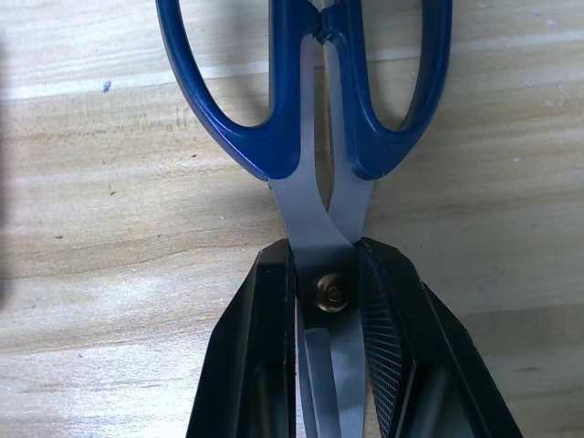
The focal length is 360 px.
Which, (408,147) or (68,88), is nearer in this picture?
(408,147)

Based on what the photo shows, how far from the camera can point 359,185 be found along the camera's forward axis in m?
0.092

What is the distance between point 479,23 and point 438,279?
0.285 feet

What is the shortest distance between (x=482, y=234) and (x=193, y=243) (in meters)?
0.092

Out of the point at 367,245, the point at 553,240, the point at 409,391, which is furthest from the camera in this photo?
the point at 553,240

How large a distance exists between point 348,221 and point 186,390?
73 mm

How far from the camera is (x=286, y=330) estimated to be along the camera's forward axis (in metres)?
0.064

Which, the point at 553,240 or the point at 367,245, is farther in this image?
the point at 553,240

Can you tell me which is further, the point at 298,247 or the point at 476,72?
the point at 476,72

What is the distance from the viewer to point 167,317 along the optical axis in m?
0.114

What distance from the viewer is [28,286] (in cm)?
11.7

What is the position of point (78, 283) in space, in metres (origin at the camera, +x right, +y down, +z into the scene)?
(-0.069, 0.020, 0.116)

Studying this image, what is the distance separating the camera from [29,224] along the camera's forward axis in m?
0.117

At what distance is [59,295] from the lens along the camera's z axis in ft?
0.382

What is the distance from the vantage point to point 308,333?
0.306ft

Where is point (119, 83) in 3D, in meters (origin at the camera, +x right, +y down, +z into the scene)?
(-0.057, -0.047, 0.119)

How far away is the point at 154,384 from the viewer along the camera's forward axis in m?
0.112

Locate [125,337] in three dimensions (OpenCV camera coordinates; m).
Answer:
(-0.052, 0.037, 0.114)

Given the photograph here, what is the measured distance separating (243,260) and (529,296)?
9.0cm

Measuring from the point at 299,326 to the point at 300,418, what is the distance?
0.081ft

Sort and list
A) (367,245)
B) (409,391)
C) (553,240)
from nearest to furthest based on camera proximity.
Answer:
(409,391) < (367,245) < (553,240)

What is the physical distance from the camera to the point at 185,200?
115mm

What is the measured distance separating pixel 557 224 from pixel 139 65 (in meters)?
0.145
